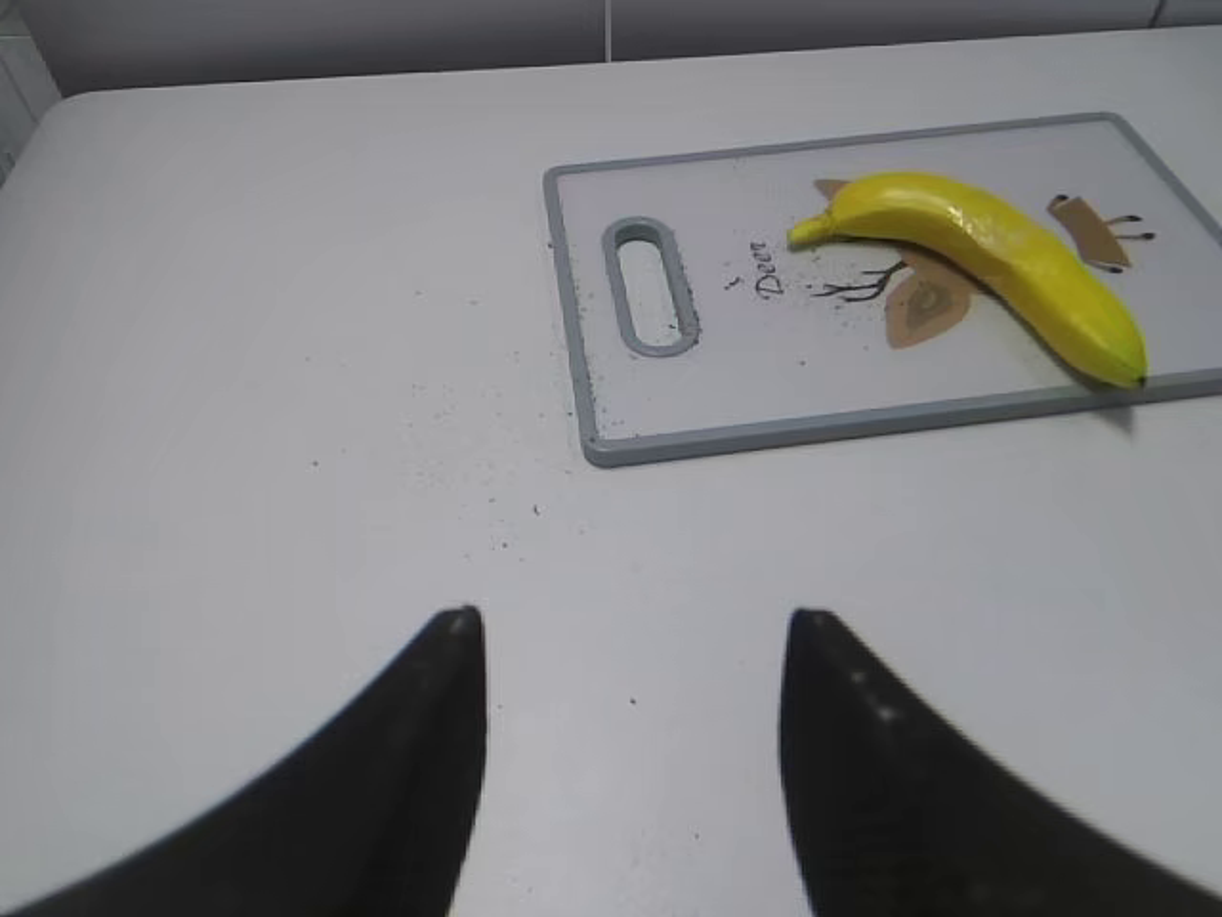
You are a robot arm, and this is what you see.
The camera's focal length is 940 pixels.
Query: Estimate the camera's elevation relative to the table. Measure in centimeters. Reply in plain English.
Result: It's 33.7 cm up.
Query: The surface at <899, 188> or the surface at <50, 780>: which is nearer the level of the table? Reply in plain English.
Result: It's the surface at <50, 780>.
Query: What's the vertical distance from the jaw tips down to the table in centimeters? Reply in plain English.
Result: The drop is 22.3 cm.
